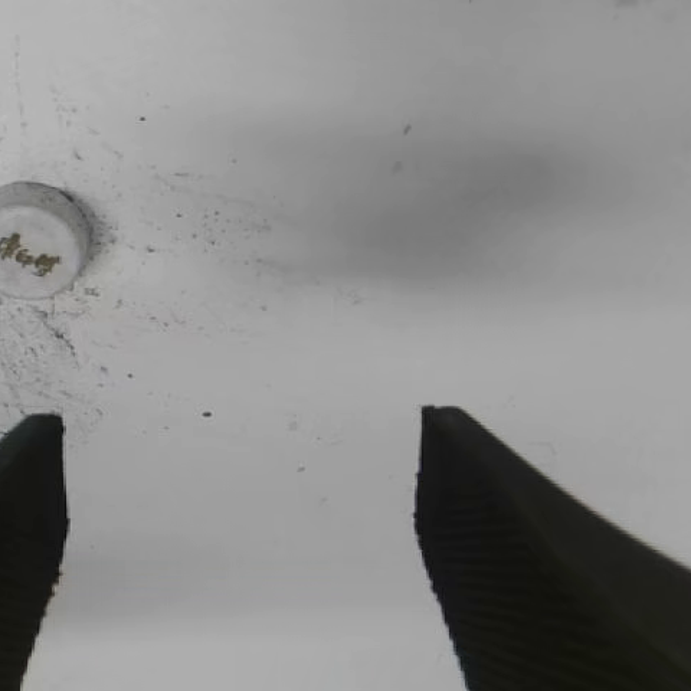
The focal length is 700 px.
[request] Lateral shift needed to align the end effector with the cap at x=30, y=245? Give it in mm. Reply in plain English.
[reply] The lateral shift required before the jaws line up with the cap at x=30, y=245 is 53 mm to the left.
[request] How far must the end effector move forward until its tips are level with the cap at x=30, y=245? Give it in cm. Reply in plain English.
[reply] The remaining forward travel before the fingers are even with the cap at x=30, y=245 is 7.1 cm.
